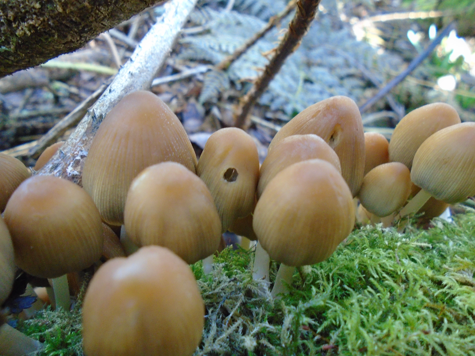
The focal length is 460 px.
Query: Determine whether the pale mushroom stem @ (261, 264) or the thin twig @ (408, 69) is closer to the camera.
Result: The pale mushroom stem
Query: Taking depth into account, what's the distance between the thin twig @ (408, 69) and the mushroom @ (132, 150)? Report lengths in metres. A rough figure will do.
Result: Approx. 0.21 m
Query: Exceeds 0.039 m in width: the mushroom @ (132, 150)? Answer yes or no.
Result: No
